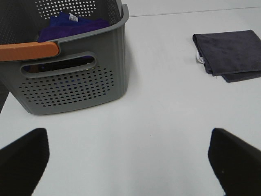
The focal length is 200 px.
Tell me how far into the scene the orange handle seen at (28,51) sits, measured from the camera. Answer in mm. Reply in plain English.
Roughly 269 mm from the viewpoint.
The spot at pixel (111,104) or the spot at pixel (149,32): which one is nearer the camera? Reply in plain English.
I'd say the spot at pixel (111,104).
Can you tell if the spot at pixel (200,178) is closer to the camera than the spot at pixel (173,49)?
yes
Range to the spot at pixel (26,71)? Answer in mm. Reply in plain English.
That's 311 mm.
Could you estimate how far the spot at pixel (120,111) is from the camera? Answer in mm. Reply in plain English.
It's about 409 mm away.
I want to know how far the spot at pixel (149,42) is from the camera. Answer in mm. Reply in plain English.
547 mm.
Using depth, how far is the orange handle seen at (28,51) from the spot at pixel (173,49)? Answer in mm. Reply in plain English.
The distance is about 360 mm.
